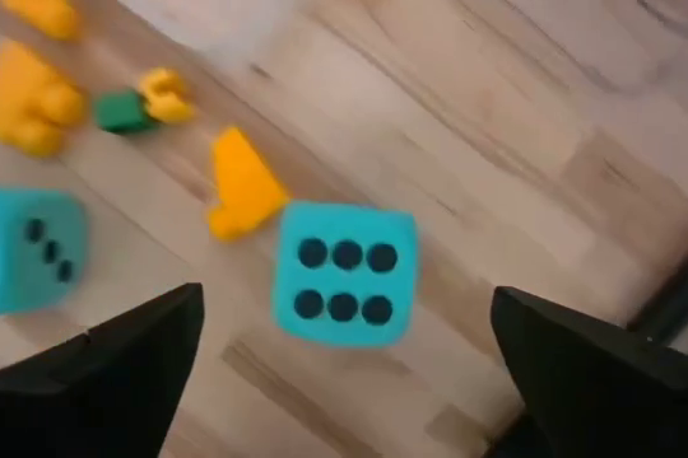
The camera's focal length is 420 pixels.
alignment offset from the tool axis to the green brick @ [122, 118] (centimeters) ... left by 13.8 / up by 2.8
